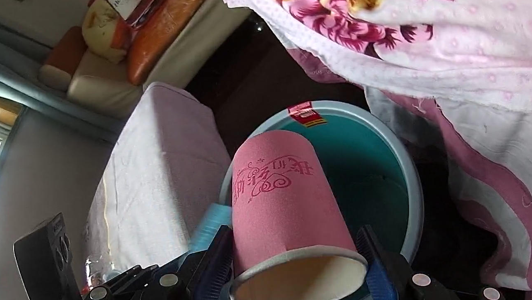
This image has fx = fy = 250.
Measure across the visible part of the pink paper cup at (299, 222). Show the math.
Actual size ~ 4.9 cm
Edges: (232, 221), (345, 223)
Apparent size = sqrt((345 - 232)**2 + (223 - 221)**2) = 113 px
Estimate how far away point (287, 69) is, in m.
1.001
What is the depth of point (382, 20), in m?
0.121
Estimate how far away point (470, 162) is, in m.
0.188
